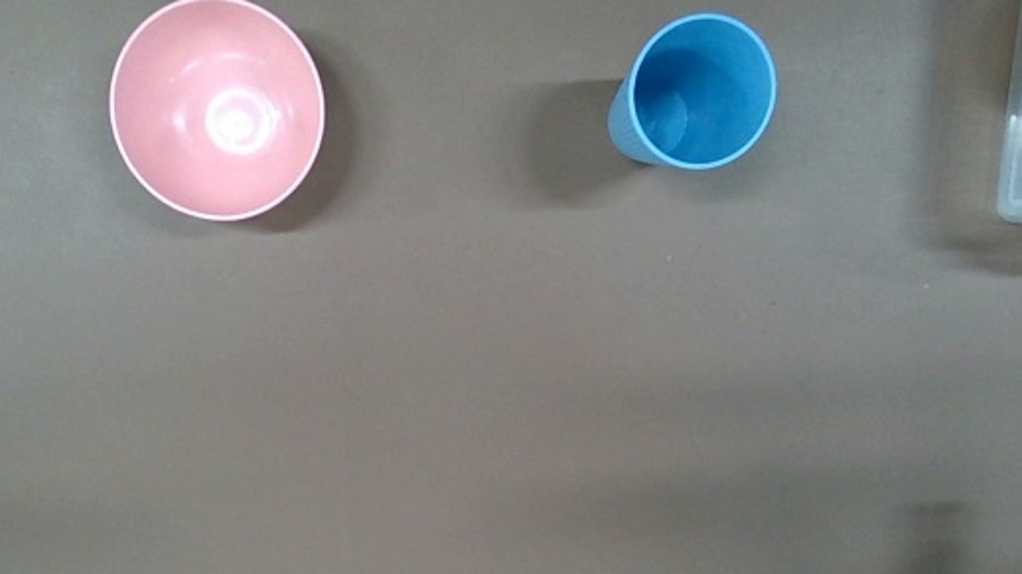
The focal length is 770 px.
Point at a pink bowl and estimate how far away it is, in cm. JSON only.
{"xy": [219, 109], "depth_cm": 51.7}
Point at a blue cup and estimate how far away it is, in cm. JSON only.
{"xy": [693, 107], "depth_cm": 51.0}
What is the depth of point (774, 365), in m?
0.559
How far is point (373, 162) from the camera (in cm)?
53.3
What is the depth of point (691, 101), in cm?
51.1
